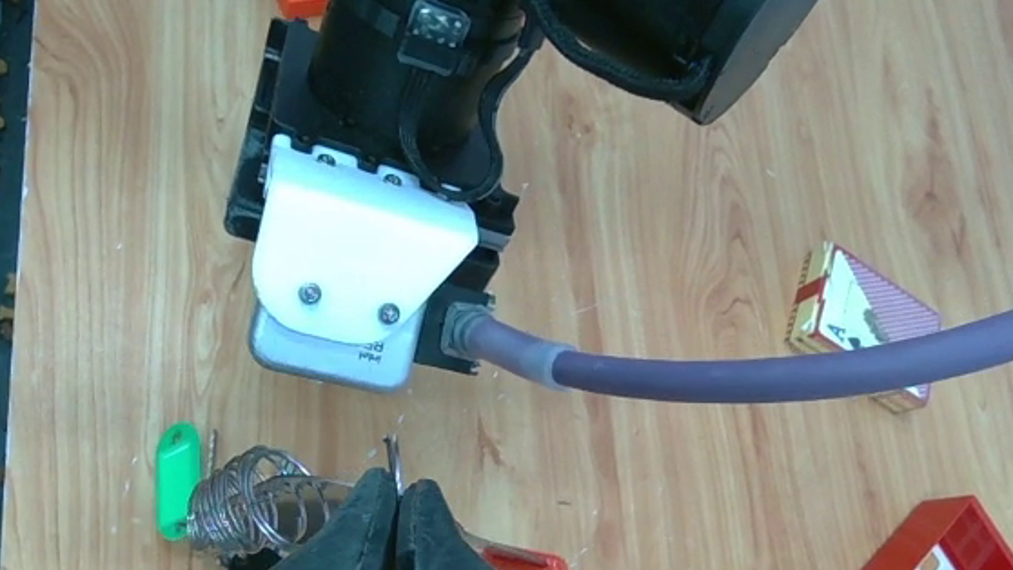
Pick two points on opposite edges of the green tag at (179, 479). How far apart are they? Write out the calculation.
Actual size: about 4.6 cm
Opposite edges: (179, 423), (179, 540)
Size in pixels = 540 - 423 = 117 px
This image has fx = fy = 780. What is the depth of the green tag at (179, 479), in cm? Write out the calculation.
Depth = focal length * actual size / size in pixels = 780 * 4.6 / 117 = 30.7 cm
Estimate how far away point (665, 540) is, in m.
0.390
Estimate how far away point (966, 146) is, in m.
0.555
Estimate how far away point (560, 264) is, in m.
0.407
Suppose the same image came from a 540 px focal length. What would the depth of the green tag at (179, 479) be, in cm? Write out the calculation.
Depth = focal length * actual size / size in pixels = 540 * 4.6 / 117 = 21.2 cm
